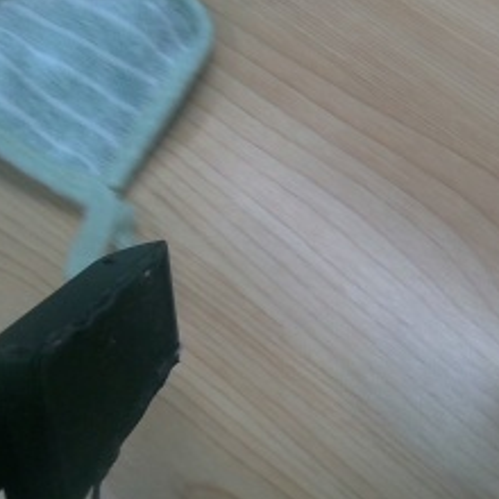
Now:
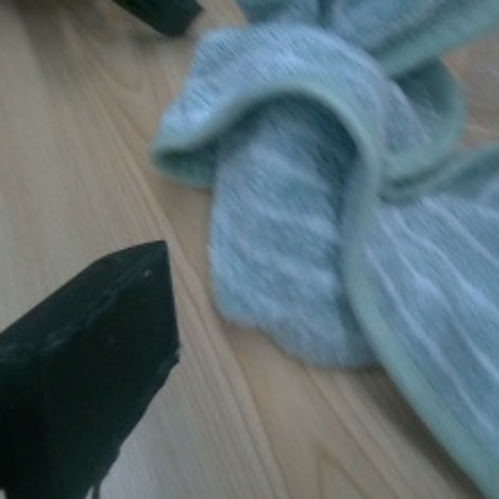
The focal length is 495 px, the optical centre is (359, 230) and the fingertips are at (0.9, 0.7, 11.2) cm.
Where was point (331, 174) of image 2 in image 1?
out of view
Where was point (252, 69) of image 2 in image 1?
out of view
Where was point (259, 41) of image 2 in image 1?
out of view
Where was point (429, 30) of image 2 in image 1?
out of view
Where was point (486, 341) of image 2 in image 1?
[57, 88]
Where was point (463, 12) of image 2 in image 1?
out of view
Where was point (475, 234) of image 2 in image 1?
[42, 15]
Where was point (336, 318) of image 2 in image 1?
out of view
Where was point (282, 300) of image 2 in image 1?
out of view
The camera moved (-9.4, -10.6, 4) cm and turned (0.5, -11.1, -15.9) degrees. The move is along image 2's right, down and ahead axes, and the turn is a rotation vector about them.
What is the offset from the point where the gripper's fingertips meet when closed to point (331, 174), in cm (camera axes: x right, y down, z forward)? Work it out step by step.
In image 1: out of view, so can't triangulate
Depth ≈ 14.7 cm
Right of the camera = (x - centre x) · depth / focal length = (331 - 359) · 14.7 / 495 = -0.8 cm
Down from the camera = (y - centre y) · depth / focal length = (174 - 230) · 14.7 / 495 = -1.7 cm
Offset = (right, down, depth) - fingertips = (-0.8, -1.7, 14.7) - (0.9, 0.7, 11.2) = (-1.7, -2.4, 3.5) cm
If I closed now, would that point be between the fingertips? no
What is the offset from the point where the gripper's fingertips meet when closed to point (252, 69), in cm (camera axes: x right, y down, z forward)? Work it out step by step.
In image 1: out of view, so can't triangulate
Depth ≈ 14.3 cm
Right of the camera = (x - centre x) · depth / focal length = (252 - 359) · 14.3 / 495 = -3.1 cm
Down from the camera = (y - centre y) · depth / focal length = (69 - 230) · 14.3 / 495 = -4.7 cm
Offset = (right, down, depth) - fingertips = (-3.1, -4.7, 14.3) - (0.9, 0.7, 11.2) = (-4.0, -5.4, 3.1) cm
If I closed now, would that point be between the fingertips? no
